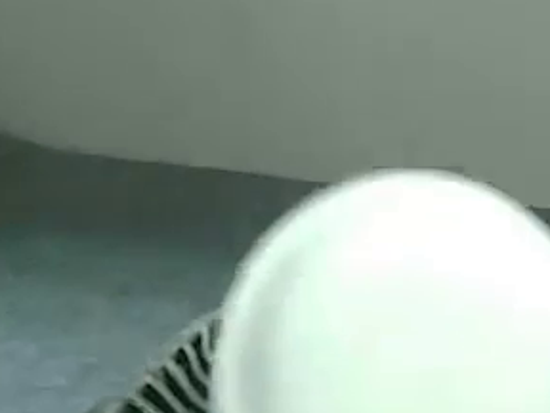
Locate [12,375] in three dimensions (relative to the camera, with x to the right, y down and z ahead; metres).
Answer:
(-0.130, 0.084, 0.464)

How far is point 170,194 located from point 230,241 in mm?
95

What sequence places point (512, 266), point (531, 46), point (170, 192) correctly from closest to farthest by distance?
point (512, 266), point (531, 46), point (170, 192)

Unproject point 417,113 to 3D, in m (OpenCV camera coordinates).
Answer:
(0.091, -0.060, 0.548)

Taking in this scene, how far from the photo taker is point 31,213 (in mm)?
640

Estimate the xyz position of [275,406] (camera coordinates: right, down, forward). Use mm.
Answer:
(0, 22, 98)

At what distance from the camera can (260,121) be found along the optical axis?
2.055ft

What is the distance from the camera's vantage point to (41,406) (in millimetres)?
438

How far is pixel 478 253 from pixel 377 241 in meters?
0.01

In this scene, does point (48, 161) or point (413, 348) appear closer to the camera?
point (413, 348)

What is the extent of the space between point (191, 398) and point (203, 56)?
54.2cm

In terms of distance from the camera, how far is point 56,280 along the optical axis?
0.55 metres

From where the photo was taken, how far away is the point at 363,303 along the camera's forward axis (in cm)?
9.5

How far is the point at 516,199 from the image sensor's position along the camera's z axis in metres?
0.53

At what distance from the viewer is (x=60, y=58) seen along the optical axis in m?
0.71

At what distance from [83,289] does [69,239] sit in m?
0.07

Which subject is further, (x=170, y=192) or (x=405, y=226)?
(x=170, y=192)

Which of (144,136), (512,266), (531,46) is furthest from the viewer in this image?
(144,136)

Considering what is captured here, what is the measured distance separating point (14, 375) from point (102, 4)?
1.000 ft

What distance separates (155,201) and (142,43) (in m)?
0.12

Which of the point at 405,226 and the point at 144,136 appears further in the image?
the point at 144,136

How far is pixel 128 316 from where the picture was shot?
492mm

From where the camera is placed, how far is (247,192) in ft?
1.98
